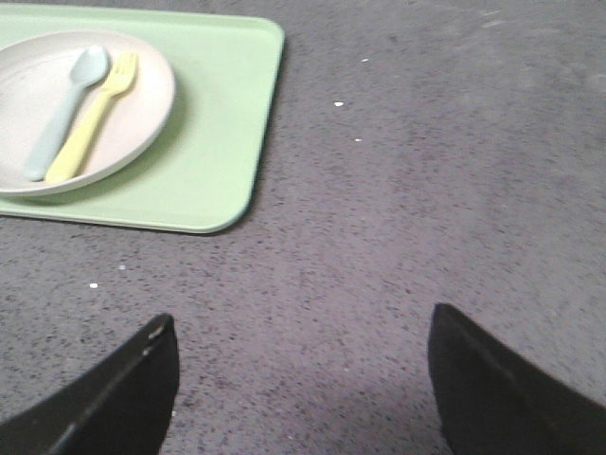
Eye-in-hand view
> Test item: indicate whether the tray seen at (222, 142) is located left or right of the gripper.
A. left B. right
A
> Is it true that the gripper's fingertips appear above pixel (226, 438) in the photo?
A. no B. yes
B
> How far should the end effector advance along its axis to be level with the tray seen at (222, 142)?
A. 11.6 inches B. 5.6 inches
A
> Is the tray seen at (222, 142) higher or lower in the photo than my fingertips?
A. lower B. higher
B
